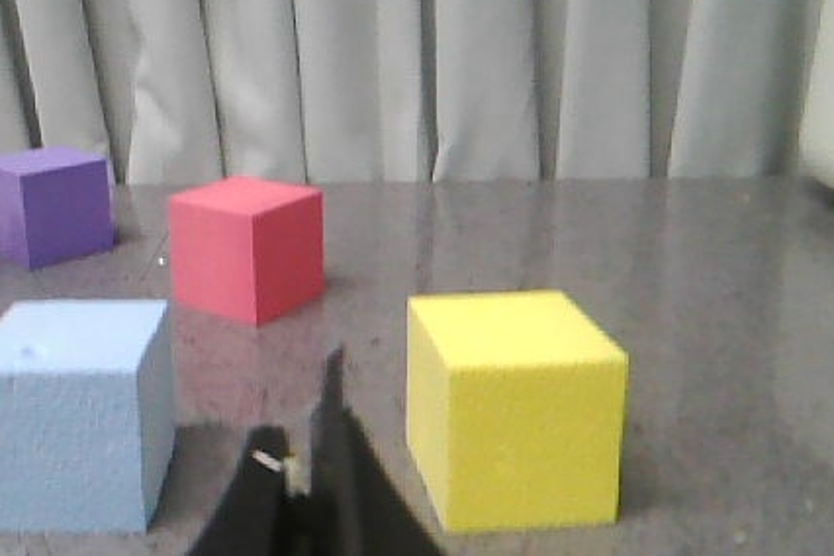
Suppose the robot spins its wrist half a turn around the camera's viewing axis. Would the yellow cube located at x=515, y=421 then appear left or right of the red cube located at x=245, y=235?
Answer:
left
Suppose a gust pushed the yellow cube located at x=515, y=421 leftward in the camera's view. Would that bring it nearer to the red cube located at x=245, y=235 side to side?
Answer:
yes
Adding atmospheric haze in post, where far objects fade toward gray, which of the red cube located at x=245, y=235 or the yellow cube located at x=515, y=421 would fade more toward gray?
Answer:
the red cube
